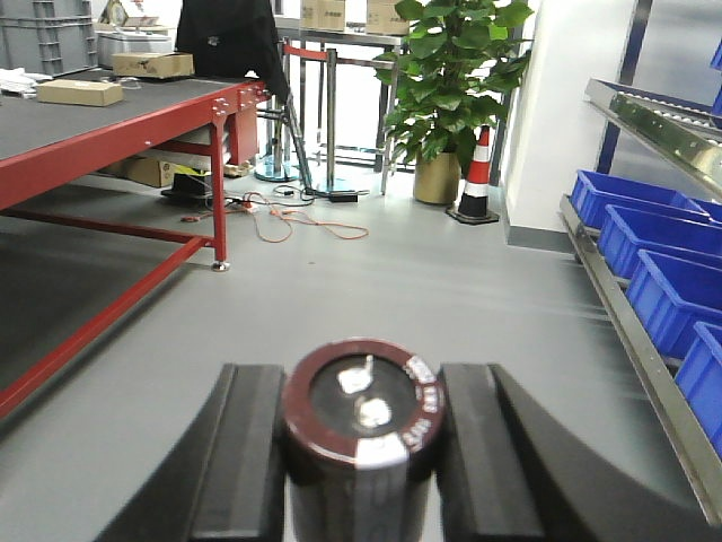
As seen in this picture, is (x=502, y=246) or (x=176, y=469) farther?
(x=502, y=246)

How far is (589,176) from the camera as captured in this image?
7.840 feet

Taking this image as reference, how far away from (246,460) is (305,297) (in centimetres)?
217.6

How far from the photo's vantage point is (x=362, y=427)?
0.306 feet

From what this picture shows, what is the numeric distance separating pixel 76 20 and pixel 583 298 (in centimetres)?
240.7

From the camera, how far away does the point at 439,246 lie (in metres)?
2.76

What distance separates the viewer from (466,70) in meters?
2.94

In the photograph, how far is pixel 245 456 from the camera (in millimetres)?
87

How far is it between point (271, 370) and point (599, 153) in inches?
104.02

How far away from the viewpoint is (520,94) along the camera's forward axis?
307.1 cm

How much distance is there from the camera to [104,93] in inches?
69.81

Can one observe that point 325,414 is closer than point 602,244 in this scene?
Yes

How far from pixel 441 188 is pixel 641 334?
1.78 meters

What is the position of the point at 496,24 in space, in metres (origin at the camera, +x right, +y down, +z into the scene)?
(0.675, -1.134, 2.793)

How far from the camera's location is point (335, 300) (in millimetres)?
2242

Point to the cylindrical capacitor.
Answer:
[363, 419]

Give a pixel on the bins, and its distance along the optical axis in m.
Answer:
[666, 288], 1.463 m

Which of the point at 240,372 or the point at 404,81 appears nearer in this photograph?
the point at 240,372

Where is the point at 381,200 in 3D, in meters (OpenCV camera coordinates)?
(0.126, -0.311, 3.315)
